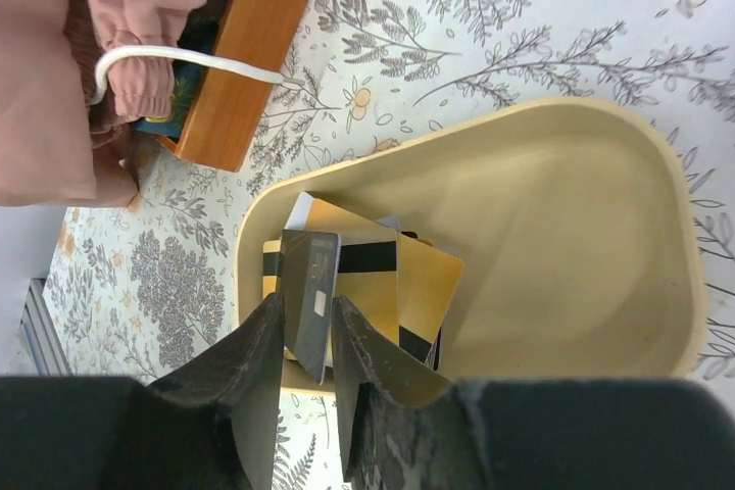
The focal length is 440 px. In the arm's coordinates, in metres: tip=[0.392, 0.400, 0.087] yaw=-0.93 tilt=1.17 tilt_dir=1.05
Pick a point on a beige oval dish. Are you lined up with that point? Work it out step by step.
Beige oval dish: at (541, 188)
Going straight down, the gripper lands at: (389, 304)
Gap right in the image ≈ 0.056 m
Gap up in the image ≈ 0.045 m
Image right, in the arm's axes = (cos(yaw), sin(yaw)) = (cos(-0.93), sin(-0.93)) = (0.598, -0.802)
Image up, in the arm's axes = (-sin(yaw), cos(yaw)) = (0.802, 0.598)
Move = gap right × image right + gap up × image up = 0.056 × (0.598, -0.802) + 0.045 × (0.802, 0.598) = (0.070, -0.018) m
New position = tip + move = (0.392, 0.400) + (0.070, -0.018) = (0.462, 0.382) m
Distance to move = √(0.070² + (-0.018)²) = 0.072 m
Lined up (within 0.02 m)? 0.072 ≥ 0.02, so no
